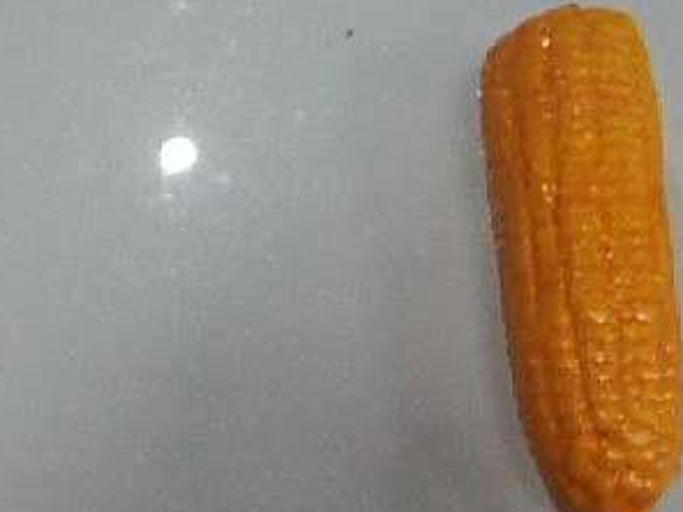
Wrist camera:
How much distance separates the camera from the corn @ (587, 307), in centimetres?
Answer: 26.2
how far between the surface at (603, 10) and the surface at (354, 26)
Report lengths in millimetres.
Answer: 80
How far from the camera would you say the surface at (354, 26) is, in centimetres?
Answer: 34.8
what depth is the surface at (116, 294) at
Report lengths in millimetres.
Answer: 318
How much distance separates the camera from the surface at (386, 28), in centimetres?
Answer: 34.7
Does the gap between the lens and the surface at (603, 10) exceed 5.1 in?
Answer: Yes
